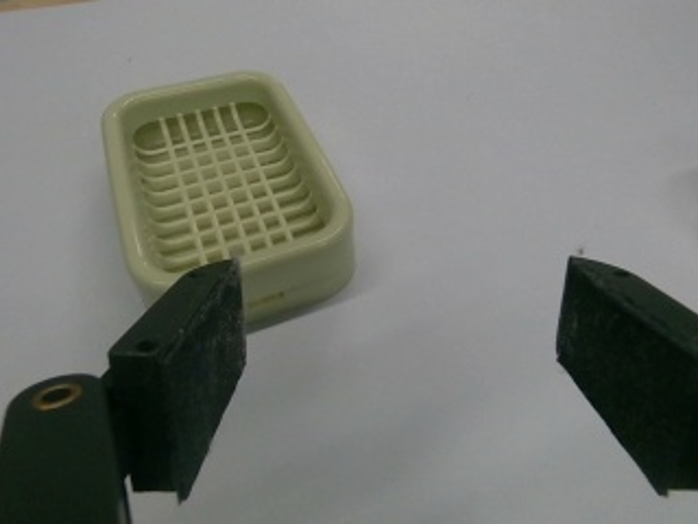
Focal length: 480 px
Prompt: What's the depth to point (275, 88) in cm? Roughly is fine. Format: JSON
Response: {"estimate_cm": 23}

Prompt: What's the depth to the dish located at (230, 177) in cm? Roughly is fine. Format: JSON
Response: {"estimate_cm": 21}

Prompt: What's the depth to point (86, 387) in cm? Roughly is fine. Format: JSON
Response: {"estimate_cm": 7}

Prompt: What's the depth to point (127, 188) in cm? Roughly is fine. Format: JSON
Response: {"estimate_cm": 18}

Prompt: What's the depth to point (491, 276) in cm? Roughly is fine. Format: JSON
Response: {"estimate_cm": 20}

